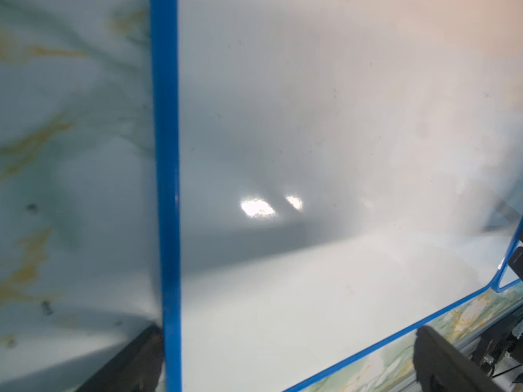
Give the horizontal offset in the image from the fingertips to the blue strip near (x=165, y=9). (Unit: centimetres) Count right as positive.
-2.7
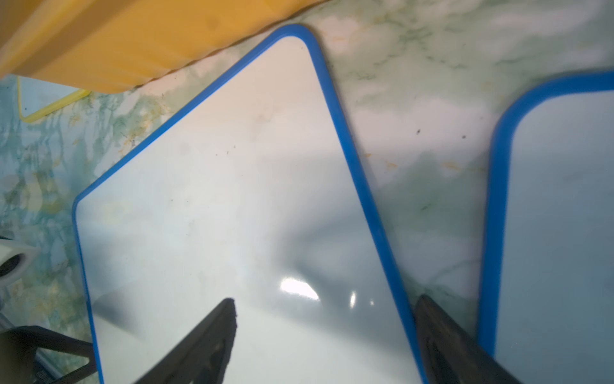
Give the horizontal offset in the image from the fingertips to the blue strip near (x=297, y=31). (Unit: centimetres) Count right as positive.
-1.2
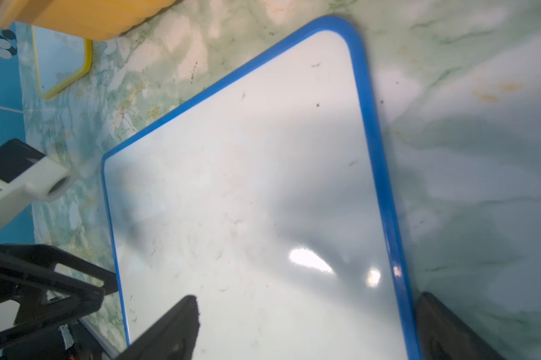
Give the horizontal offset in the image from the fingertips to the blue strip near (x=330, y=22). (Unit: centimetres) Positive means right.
1.4
